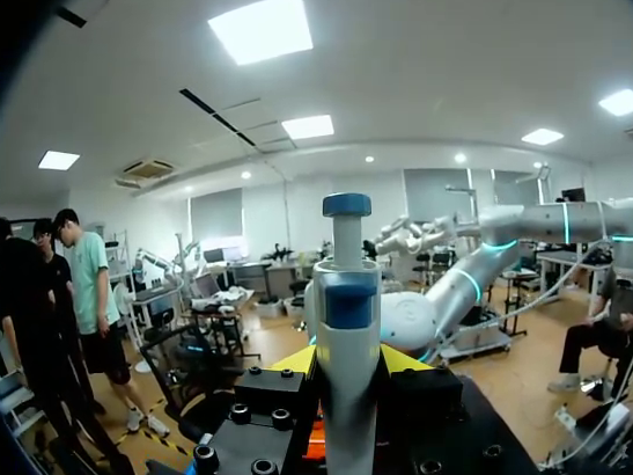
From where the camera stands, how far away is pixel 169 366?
95.5 centimetres

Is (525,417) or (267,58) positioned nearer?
(525,417)

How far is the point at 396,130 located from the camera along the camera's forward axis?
10.489 ft

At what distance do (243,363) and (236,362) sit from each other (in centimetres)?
8.8

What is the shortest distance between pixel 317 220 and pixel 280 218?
2.730ft

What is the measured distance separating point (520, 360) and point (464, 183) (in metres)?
4.586

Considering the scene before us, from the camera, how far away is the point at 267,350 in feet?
8.470

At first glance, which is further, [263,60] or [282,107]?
[282,107]

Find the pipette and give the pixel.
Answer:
(346, 302)

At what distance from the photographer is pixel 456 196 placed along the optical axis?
4963 millimetres

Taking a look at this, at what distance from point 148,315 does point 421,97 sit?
3.977 m

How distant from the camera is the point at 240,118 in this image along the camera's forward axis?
2464 mm

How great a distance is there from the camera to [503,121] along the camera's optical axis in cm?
238.9

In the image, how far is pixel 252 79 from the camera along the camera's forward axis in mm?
1762

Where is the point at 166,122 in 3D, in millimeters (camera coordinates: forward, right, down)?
(2055, -1636, -1241)

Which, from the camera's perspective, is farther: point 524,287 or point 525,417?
point 524,287

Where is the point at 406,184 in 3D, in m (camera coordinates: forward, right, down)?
(5.123, 1.976, -1.198)

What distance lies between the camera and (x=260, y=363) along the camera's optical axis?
7.514 feet
